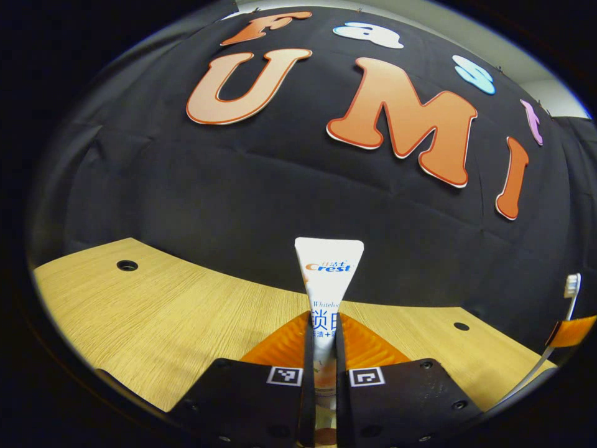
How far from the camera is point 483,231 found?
15.49 inches

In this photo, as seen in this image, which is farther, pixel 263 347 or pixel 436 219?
pixel 436 219

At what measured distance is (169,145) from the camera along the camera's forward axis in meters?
0.394

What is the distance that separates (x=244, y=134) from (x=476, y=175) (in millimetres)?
601

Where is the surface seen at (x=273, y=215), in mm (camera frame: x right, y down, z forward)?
(-55, -21, 430)

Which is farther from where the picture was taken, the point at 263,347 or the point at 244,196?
the point at 244,196

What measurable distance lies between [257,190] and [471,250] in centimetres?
61.0

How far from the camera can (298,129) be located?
384mm

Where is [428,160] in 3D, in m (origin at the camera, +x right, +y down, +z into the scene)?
(0.294, -0.169, 0.363)

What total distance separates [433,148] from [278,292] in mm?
533

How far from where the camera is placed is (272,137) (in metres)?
0.391

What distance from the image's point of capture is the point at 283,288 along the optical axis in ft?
1.491

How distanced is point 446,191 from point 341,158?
278 mm

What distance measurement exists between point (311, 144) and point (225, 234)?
0.976ft

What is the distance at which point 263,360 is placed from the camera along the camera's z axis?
7.7 cm

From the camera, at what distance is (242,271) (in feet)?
1.483

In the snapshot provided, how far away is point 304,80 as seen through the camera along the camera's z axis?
35.2cm

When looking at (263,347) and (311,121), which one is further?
(311,121)

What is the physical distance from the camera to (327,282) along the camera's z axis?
0.128m

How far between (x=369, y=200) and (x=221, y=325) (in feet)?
1.326

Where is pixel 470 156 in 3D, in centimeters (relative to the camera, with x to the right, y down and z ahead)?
(44.7, -21.1, 34.9)
